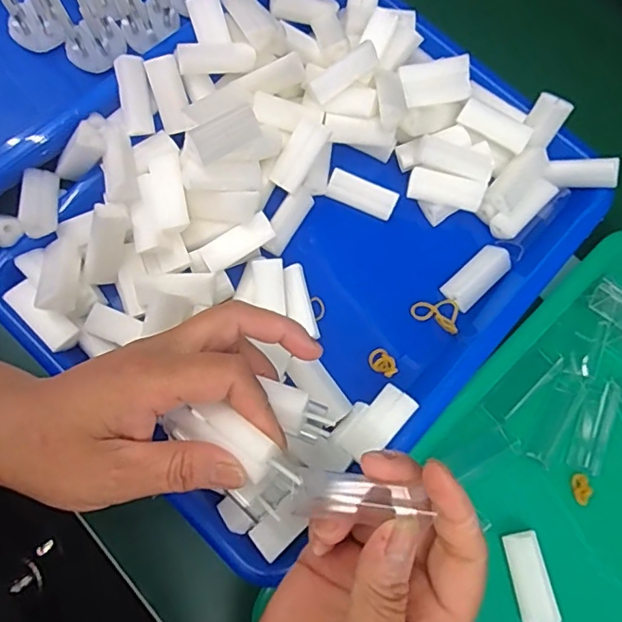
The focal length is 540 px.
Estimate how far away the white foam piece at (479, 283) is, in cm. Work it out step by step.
Opposite edges: (451, 301), (505, 248)
Physical span ≈ 4.8 cm
Span in the image = √((505 − 451)² + (301 − 248)²) = 76 px
Depth = focal length × physical span ÷ span in the image = 540 × 4.8 ÷ 76 = 34.1 cm
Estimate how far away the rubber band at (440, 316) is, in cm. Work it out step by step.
Opposite edges: (409, 309), (458, 330)
Physical span ≈ 3.4 cm
Span in the image = √((458 − 409)² + (330 − 309)²) = 53 px
Depth = focal length × physical span ÷ span in the image = 540 × 3.4 ÷ 53 = 34.6 cm
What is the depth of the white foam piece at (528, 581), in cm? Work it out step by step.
Opposite edges: (519, 531), (542, 621)
Physical span ≈ 5.2 cm
Span in the image = √((542 − 519)² + (621 − 531)²) = 93 px
Depth = focal length × physical span ÷ span in the image = 540 × 5.2 ÷ 93 = 30.2 cm
